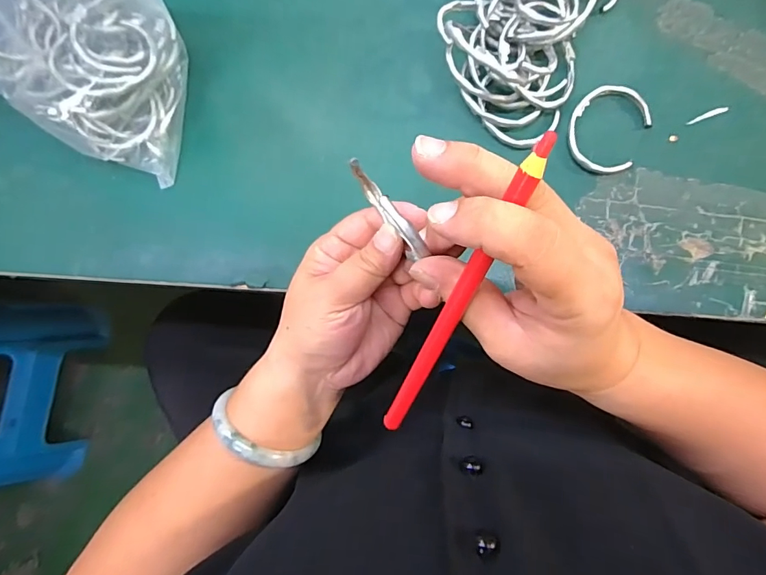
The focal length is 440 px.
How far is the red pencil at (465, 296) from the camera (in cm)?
18.7
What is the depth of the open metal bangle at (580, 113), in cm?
32.0
